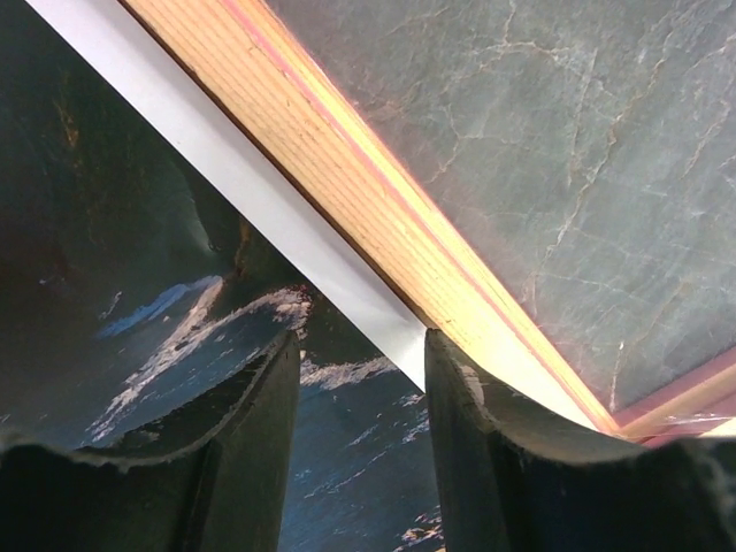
1. What's the distance to point <117, 63> from the camera position? Use a full sentence.
The camera sees point <117, 63> at a depth of 11.9 cm.
2. In terms of depth, which comes first from the camera: point <222, 415> or point <478, 344>? Use a full sentence.
In the depth comparison of point <222, 415> and point <478, 344>, the closer one is point <222, 415>.
3. How far does the camera sit from point <77, 416>? Use a full sentence.
The depth of point <77, 416> is 17.1 cm.
4. Which one is farther, camera-wise: point <547, 85> or point <280, 446>? Use a full sentence.
Between point <547, 85> and point <280, 446>, the greater distance from the camera belongs to point <547, 85>.
